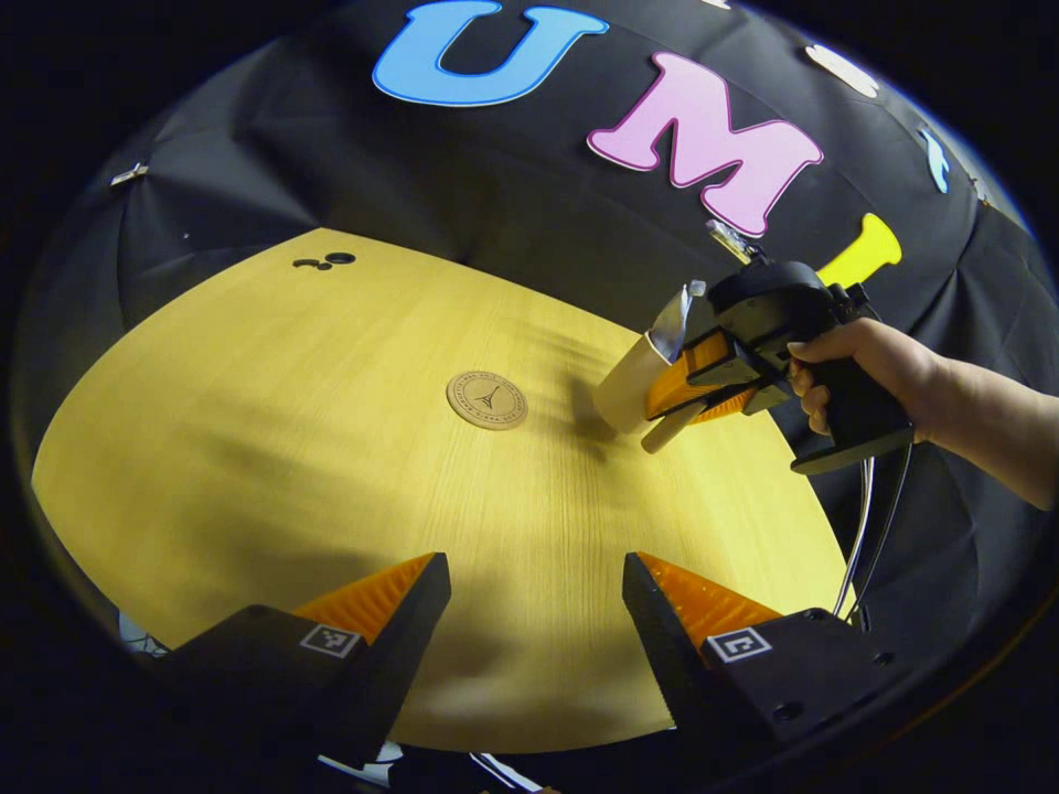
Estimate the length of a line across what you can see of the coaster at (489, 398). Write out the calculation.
Physical size ≈ 9.5 cm
Opposite edges: (449, 381), (524, 419)
Size in the image = √((524 - 449)² + (419 - 381)²) = 84 px
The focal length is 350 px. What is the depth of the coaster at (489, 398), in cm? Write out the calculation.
Distance from the camera = focal length × physical size / size in the image = 350 × 9.5 / 84 = 39.6 cm
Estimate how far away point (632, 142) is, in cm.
38.6
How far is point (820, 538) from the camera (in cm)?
45.7
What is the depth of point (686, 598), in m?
0.103
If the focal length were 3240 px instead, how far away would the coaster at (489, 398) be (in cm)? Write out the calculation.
Distance from the camera = focal length × physical size / size in the image = 3240 × 9.5 / 84 = 366.4 cm
